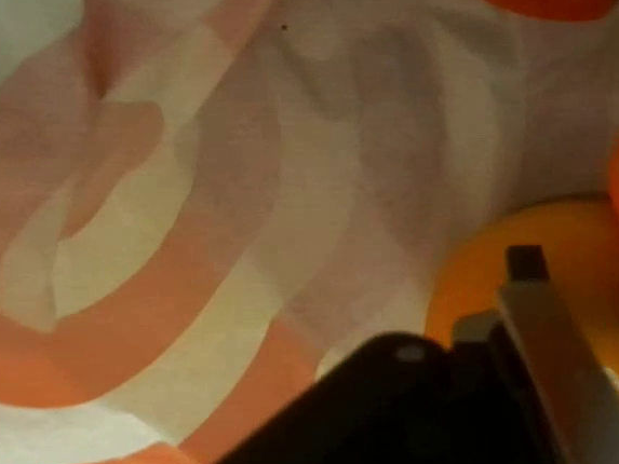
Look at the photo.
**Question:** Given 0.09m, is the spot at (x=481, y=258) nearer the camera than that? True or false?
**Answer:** false

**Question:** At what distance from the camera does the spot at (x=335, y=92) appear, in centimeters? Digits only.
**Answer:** 20.4

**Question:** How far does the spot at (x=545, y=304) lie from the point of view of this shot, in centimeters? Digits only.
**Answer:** 13.4

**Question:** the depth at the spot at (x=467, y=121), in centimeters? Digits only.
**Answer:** 19.8

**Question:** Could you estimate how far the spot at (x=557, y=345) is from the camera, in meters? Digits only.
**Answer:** 0.118

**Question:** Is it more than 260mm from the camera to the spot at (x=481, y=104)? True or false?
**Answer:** false

